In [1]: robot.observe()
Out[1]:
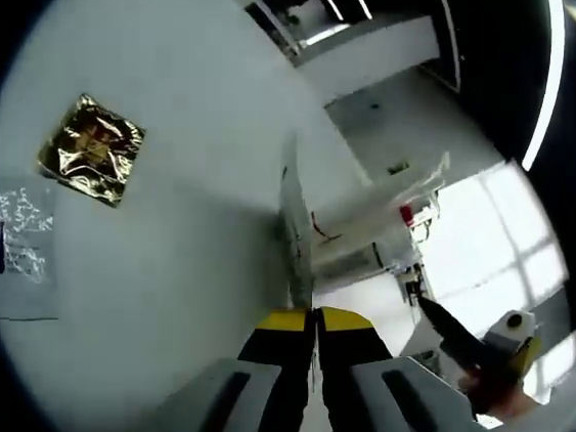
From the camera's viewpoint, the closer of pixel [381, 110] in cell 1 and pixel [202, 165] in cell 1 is pixel [202, 165] in cell 1.
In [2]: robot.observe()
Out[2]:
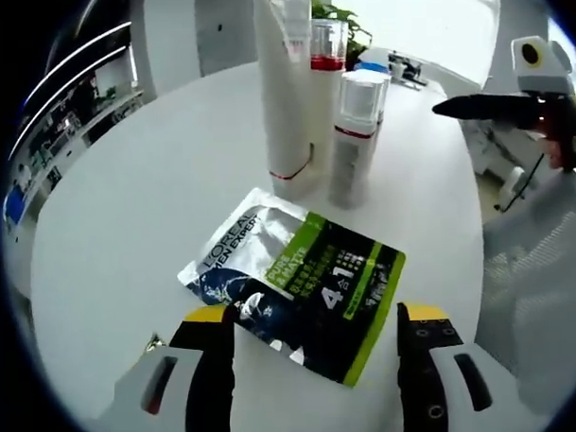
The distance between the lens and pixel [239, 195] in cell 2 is 0.7 ft.
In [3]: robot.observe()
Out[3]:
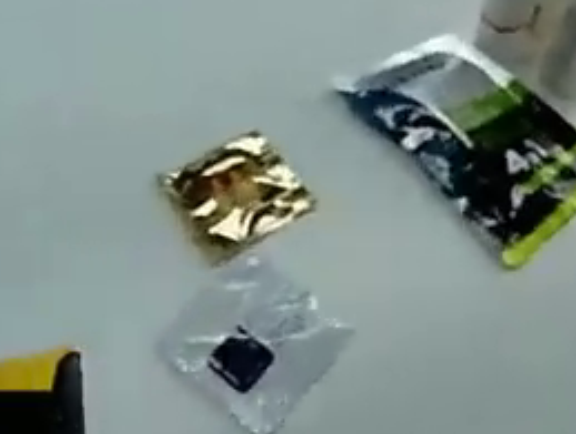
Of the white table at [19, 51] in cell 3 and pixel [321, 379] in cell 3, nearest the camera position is pixel [321, 379] in cell 3.
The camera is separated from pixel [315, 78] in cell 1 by 7.6 ft.
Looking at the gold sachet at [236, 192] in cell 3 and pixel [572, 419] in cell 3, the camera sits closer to pixel [572, 419] in cell 3.
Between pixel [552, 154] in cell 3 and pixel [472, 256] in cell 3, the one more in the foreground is pixel [472, 256] in cell 3.
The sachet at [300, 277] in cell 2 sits 0.5 ft from the camera.
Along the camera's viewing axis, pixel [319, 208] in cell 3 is 0.8 ft out.
